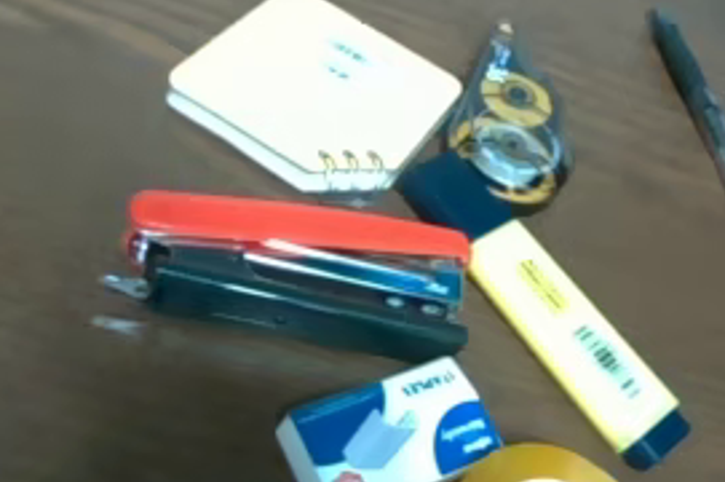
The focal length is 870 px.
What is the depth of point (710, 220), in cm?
33.6
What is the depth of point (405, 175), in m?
0.296
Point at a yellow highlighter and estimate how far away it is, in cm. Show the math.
Location: (584, 352)
Edges: (420, 166), (668, 450)
Apparent size = sqrt((668 - 420)^2 + (450 - 166)^2) = 377 px
Real size ≈ 11.4 cm
Depth = focal length * real size / apparent size = 870 * 11.4 / 377 = 26.3 cm
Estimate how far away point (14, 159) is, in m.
0.264
